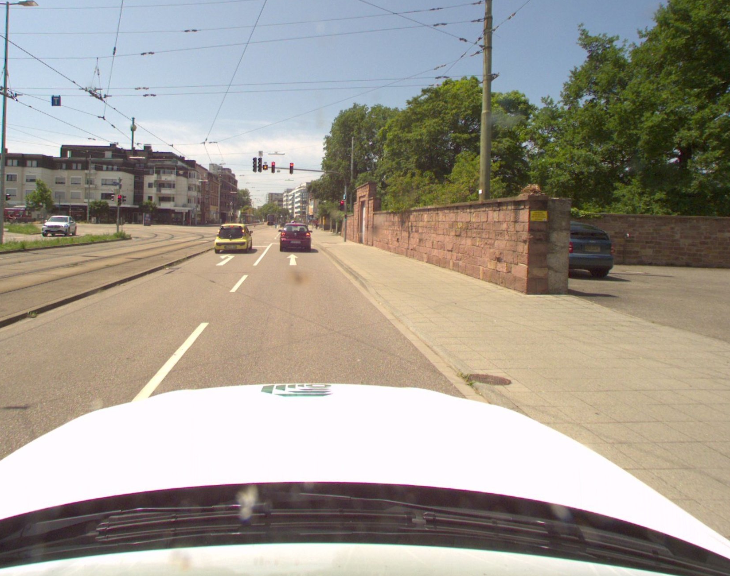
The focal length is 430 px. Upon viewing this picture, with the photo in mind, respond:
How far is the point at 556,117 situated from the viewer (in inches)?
1293

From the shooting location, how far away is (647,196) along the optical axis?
26.1 meters

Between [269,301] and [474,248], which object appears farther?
[474,248]

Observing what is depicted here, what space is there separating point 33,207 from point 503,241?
7723 cm

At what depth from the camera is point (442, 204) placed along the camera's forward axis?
54.4ft

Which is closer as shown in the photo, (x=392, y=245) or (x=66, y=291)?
(x=66, y=291)

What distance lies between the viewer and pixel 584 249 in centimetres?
1259

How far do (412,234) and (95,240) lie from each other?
1779 centimetres

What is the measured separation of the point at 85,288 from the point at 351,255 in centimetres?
1103

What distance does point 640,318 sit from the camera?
7607mm

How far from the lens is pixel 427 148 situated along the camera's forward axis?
95.4 ft

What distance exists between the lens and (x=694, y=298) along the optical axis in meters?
10.0

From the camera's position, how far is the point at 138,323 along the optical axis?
20.5 feet

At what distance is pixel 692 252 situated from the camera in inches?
730

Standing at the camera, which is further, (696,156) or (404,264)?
(696,156)

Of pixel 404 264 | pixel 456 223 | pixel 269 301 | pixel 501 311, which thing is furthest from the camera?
pixel 404 264

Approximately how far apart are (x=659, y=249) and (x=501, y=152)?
43.6 feet

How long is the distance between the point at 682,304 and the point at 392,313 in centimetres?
539

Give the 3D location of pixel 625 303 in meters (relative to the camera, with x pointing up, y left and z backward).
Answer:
(-0.19, -4.55, -8.81)

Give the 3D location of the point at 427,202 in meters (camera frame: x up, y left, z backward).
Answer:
(3.21, -2.26, -16.61)

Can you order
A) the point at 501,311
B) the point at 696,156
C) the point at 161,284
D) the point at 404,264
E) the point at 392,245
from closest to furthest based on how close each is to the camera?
the point at 501,311 → the point at 161,284 → the point at 404,264 → the point at 392,245 → the point at 696,156

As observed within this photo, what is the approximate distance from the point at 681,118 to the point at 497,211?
2421cm

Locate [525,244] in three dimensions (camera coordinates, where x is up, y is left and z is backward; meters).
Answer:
(0.93, -3.13, -9.35)
